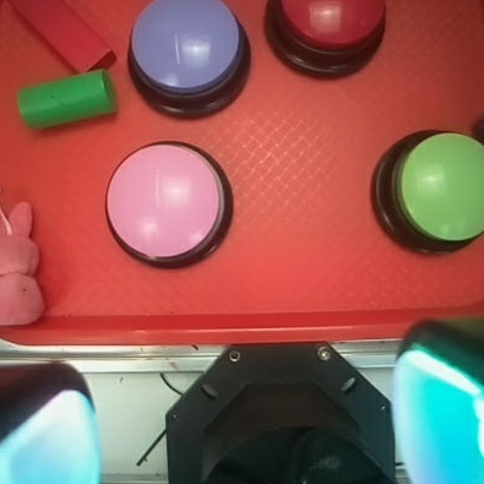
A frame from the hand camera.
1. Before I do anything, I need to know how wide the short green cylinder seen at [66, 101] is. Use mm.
That'd be about 29 millimeters.
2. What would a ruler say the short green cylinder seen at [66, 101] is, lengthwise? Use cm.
Roughly 6.3 centimeters.
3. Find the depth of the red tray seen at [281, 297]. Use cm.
It's 28.0 centimeters away.
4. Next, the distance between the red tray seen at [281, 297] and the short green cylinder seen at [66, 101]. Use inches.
About 7.6 inches.
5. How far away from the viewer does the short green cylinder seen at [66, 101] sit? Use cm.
Looks like 25.8 centimeters.
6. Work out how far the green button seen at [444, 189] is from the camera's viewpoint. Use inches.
9.8 inches or so.
